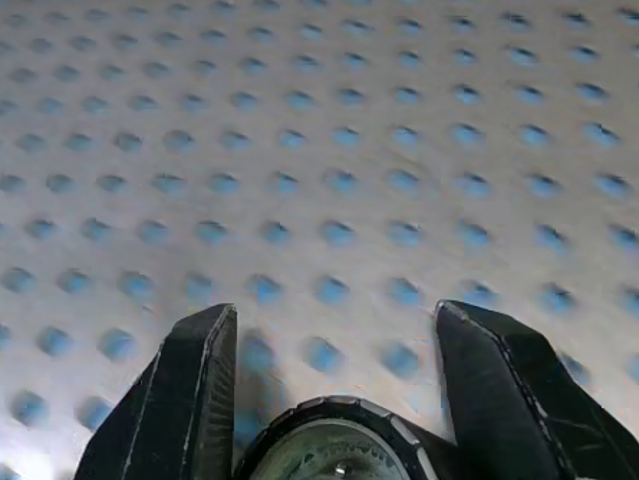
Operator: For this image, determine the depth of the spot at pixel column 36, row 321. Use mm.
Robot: About 125 mm
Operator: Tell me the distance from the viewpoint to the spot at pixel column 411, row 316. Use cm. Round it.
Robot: About 12 cm
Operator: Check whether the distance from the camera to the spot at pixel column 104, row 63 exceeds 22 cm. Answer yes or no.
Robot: No
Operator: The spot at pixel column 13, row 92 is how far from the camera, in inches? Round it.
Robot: About 7 in
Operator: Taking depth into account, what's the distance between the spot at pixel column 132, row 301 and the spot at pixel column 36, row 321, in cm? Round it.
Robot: About 2 cm
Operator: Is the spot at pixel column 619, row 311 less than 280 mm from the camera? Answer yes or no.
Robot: Yes
